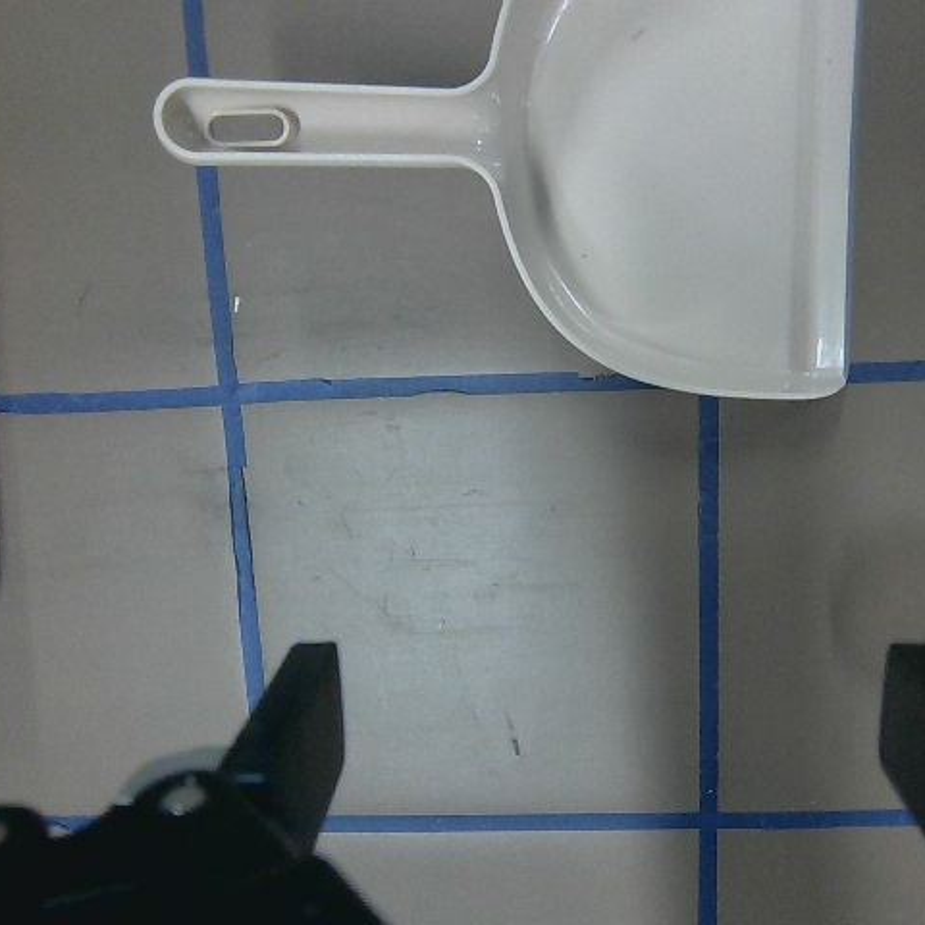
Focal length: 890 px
In this image, is the handle at <220, 124> narrower than 2 inches? Return a boolean.
Answer: True
